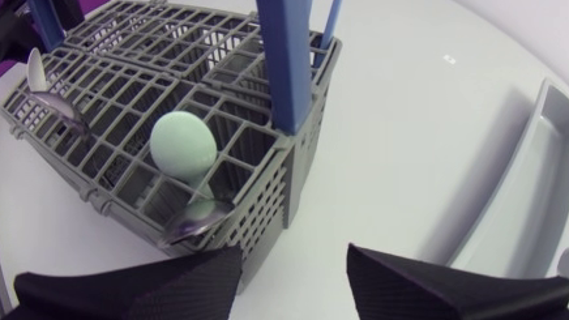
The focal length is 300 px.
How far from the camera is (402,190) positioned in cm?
24.9

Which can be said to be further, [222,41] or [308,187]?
[308,187]

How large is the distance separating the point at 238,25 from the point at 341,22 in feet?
0.915

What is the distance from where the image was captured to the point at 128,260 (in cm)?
20.9

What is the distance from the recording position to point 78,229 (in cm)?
22.1

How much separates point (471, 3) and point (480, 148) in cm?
43.6

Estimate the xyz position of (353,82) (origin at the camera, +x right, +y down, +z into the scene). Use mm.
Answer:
(77, -88, 325)

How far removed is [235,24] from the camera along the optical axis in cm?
17.9

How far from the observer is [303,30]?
0.304ft

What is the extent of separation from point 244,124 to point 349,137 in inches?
6.66

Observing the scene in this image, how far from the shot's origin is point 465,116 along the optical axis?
0.304 m

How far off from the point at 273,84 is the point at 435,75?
322mm

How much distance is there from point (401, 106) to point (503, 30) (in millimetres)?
431

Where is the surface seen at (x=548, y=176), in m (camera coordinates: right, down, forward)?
(0.322, 0.016, 0.256)

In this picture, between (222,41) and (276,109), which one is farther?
(222,41)

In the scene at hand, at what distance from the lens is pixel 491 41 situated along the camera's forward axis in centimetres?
42.3

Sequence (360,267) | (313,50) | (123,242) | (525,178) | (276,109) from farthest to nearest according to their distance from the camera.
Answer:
(525,178), (123,242), (313,50), (276,109), (360,267)

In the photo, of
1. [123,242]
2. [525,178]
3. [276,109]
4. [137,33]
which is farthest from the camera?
[525,178]

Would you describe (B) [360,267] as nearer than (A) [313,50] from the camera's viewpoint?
Yes

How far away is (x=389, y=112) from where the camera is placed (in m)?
0.301

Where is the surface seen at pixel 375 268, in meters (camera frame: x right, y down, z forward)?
(0.027, 0.033, 0.082)

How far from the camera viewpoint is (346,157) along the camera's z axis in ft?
0.876

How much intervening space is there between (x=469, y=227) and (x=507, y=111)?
0.673 ft
